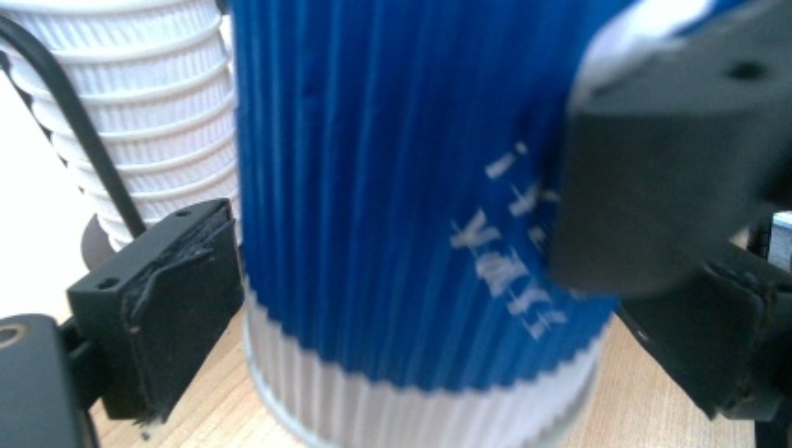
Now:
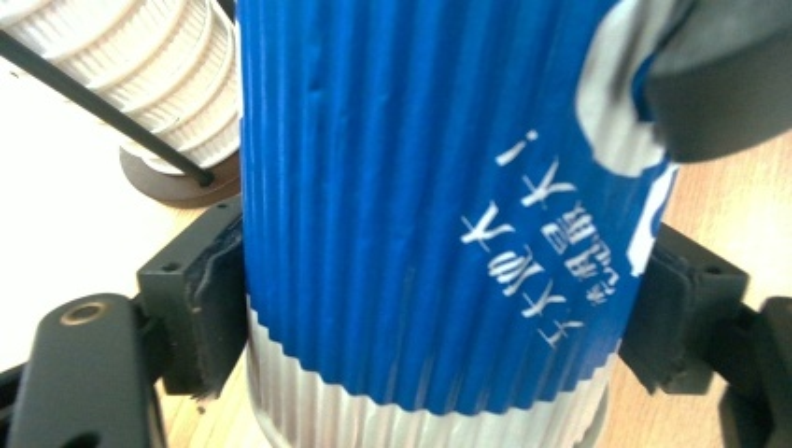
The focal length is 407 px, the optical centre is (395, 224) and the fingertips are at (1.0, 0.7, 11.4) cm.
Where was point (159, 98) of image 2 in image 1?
[159, 168]
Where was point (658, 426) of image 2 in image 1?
out of view
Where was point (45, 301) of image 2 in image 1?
out of view
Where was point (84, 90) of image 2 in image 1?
[96, 136]
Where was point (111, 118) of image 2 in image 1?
[104, 168]
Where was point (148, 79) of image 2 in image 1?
[158, 148]
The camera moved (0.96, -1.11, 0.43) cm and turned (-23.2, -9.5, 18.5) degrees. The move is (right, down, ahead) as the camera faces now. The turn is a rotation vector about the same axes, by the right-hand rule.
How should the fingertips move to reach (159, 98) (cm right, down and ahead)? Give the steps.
In image 1: (159, 168)
Lens distortion: small
With the camera's turn undone = (159, 168) rotated by (23.2, 9.5, -18.5) degrees = (190, 70)
Disparity in x = 190 - 159 = 31 px
Pixels from centre = 190 - 395 = -205 px
Depth = (focal length * move right - pixels from centre * move ahead) / disparity = (407 * 0.96 - (-205) * 0.43) / 31 = (390.72 - (-88.15)) / 31 = 478.87 / 31 = 15.4 cm
Right of the camera: about -9.0 cm
Down from the camera: about -4.9 cm
Offset = (right, down, depth) - fingertips = (-9.0, -4.9, 15.4) - (1.0, 0.7, 11.4) = (-10.0, -5.6, 4.0) cm
Between the fingers? no
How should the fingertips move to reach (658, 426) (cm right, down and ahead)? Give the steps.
In image 1: out of view, so can't triangulate
Depth: about 12.7 cm
Right of the camera = (x - centre x) * depth / focal length = (658 - 395) * 12.7 / 407 = 8.2 cm
Down from the camera = (y - centre y) * depth / focal length = (426 - 224) * 12.7 / 407 = 6.3 cm
Offset = (right, down, depth) - fingertips = (8.2, 6.3, 12.7) - (1.0, 0.7, 11.4) = (7.2, 5.6, 1.3) cm
Between the fingers? no
